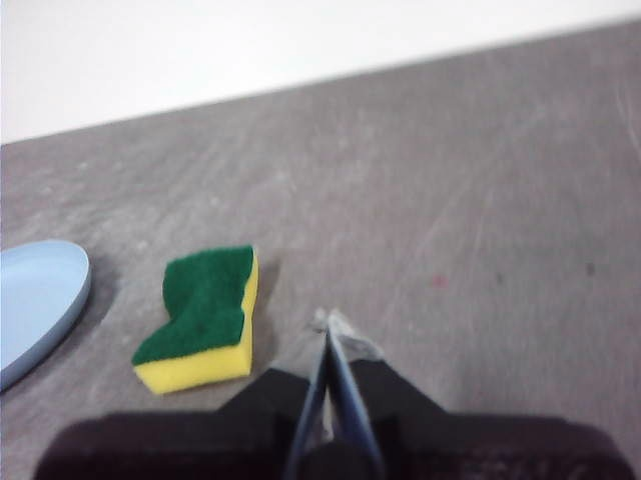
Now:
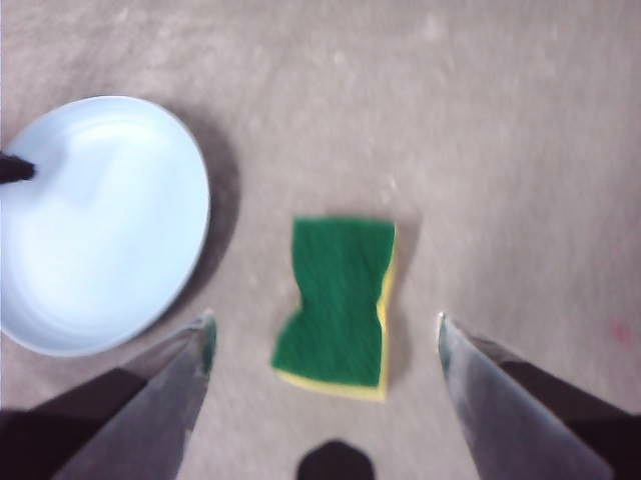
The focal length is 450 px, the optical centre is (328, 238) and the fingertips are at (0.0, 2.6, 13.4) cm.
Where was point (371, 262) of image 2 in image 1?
[232, 268]
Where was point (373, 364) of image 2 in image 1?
[233, 326]
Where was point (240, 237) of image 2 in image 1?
[117, 313]
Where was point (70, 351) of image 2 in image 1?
out of view
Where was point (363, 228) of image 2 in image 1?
[226, 253]
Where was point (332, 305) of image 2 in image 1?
[196, 301]
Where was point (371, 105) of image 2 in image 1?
[238, 216]
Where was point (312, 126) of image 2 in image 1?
[191, 236]
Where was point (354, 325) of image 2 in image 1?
[216, 308]
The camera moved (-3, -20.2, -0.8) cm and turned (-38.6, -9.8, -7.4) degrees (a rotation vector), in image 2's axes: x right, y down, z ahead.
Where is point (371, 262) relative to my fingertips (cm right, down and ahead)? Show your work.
In image 1: (232, 268)
Lens distortion: small
Without the rotation = (232, 268) rotated by (38.6, 9.8, 7.4) degrees = (320, -82)
Shift in y = -82 − 262 = -344 px
Pixels from centre = -82 − 238 = -320 px
Depth = (focal length × move down − pixels from centre × move ahead) / shift = (450 × (-20.2) − (-320) × (-0.8)) / (-344) = (-9090 − 256) / (-344) = -9346 / (-344) = 27.2 cm
Right of the camera = (x − centre x) × depth / focal length = (371 − 328) × 27.2 / 450 = 2.6 cm
Down from the camera = (y − centre y) × depth / focal length = (262 − 238) × 27.2 / 450 = 1.5 cm
From the fingertips = (right, down, depth) − fingertips = (2.6, 1.5, 27.2) − (0.0, 2.6, 13.4) = (2.6, -1.1, 13.8) cm
Would the fingertips close on that exact spot? no
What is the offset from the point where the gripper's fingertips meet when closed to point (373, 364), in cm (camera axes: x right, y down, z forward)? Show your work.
In image 1: (233, 326)
Lens distortion: small
Without the rotation = (233, 326) rotated by (38.6, 9.8, 7.4) degrees = (318, -5)
Shift in y = -5 − 364 = -369 px
Pixels from centre = -5 − 238 = -243 px
Depth = (focal length × move down − pixels from centre × move ahead) / shift = (450 × (-20.2) − (-243) × (-0.8)) / (-369) = (-9090 − 194.4) / (-369) = -9284.4 / (-369) = 25.2 cm
Right of the camera = (x − centre x) × depth / focal length = (373 − 328) × 25.2 / 450 = 2.5 cm
Down from the camera = (y − centre y) × depth / focal length = (364 − 238) × 25.2 / 450 = 7.1 cm
From the fingertips = (right, down, depth) − fingertips = (2.5, 7.1, 25.2) − (0.0, 2.6, 13.4) = (2.5, 4.5, 11.8) cm
Would the fingertips close on that exact spot? no
